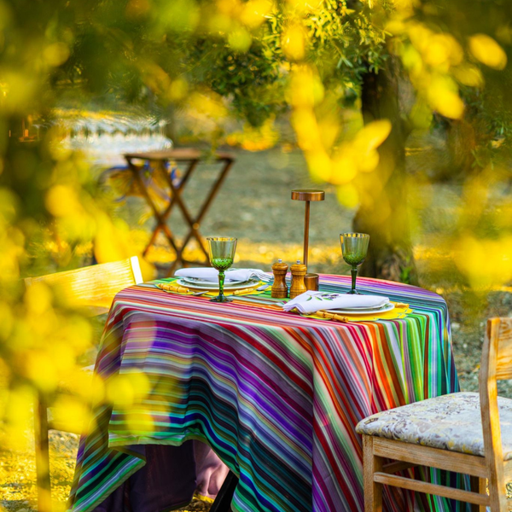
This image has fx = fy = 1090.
<question>What is the distance between the camera and the white dinner plate at column 216, row 285 in m?</question>
<answer>In camera coordinates, the white dinner plate at column 216, row 285 has a depth of 3.26 meters.</answer>
<question>how far away is the green wine glass at column 221, row 260 from the camera in this shot
In m, please.</question>
<answer>The green wine glass at column 221, row 260 appears at a camera distance of 3.11 meters.</answer>
<question>What's the distance from my viewpoint to the white folded napkin at column 332, row 301 in m?</question>
<answer>The camera sees the white folded napkin at column 332, row 301 at a depth of 2.97 meters.</answer>
<question>how far past the spot at pixel column 484, row 39 is the wooden pepper grinder at column 279, row 280, depth-wise
In m, please.</question>
<answer>The wooden pepper grinder at column 279, row 280 is farther from the camera than the spot at pixel column 484, row 39 by 1.54 meters.</answer>
